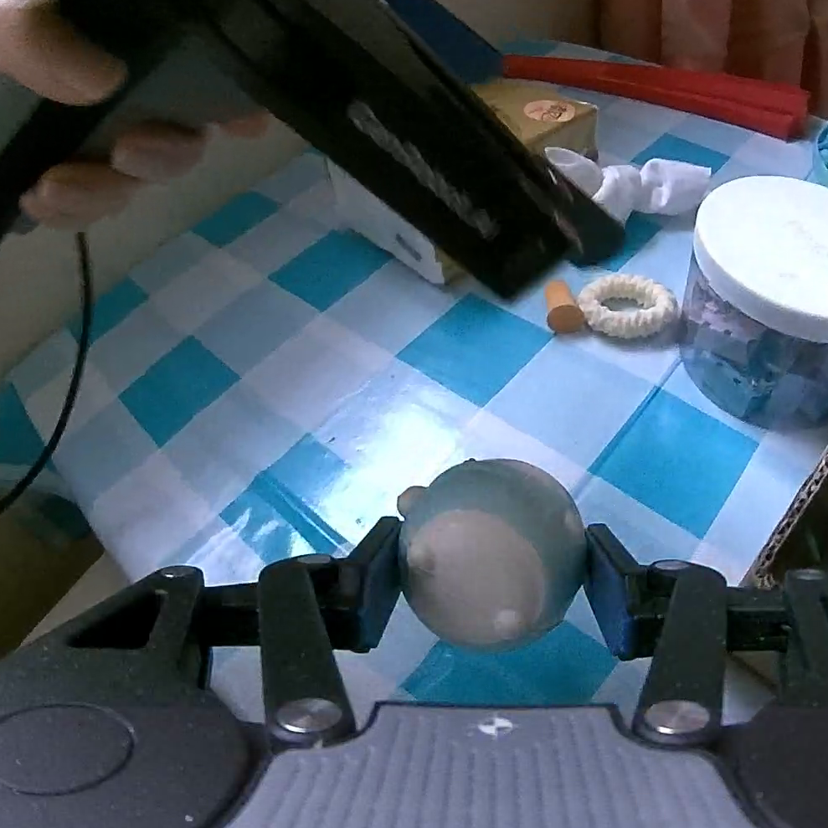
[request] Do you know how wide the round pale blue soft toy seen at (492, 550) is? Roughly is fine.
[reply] roughly 4 cm
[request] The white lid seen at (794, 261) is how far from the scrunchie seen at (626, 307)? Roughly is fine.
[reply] roughly 10 cm
